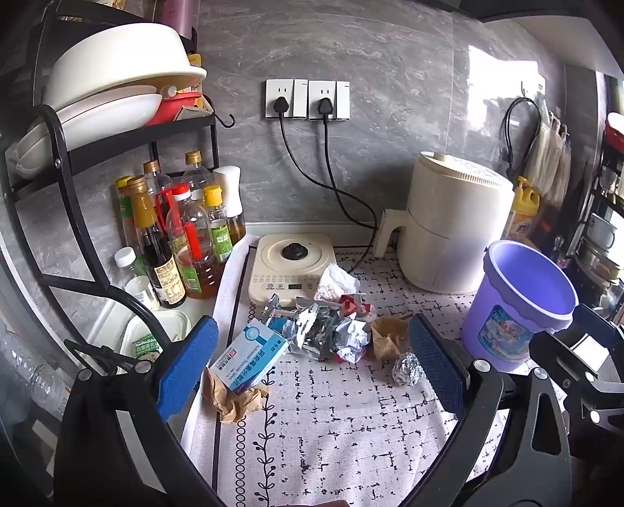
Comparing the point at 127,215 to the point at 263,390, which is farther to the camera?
the point at 127,215

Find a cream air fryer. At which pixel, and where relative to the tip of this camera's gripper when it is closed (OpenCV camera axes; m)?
(452, 230), offset (0.247, -0.069, 0.236)

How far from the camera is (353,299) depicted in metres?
0.378

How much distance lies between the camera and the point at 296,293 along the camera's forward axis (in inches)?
16.44

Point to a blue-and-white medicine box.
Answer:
(250, 357)

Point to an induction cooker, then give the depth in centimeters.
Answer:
[291,263], 48.8 centimeters

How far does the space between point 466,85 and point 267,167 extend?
0.546 meters

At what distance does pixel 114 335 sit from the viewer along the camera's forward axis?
296mm

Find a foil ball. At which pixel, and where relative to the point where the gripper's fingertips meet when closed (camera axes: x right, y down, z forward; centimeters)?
(408, 369), offset (13.5, 13.2, 15.6)

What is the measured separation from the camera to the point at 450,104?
43.0 cm

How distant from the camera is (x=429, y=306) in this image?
42.4 cm

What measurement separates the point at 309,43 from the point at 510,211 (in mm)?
703

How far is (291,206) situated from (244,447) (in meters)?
0.497

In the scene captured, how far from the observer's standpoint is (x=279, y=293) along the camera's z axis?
414 millimetres

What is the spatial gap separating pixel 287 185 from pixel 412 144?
31.4 centimetres

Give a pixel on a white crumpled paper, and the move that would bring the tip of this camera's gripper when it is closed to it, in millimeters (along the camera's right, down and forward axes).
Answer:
(337, 283), offset (47, 23, 284)

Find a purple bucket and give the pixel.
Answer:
(519, 308)

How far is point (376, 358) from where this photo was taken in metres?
0.333

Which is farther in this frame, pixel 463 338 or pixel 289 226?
pixel 289 226

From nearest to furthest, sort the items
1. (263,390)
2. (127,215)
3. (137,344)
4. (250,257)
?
(263,390) → (137,344) → (127,215) → (250,257)

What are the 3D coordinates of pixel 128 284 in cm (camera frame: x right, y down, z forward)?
(-32.3, 6.0, 33.1)

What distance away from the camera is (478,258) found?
0.383 metres

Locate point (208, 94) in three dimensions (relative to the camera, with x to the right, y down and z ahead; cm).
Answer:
(-22.0, -33.2, 40.1)
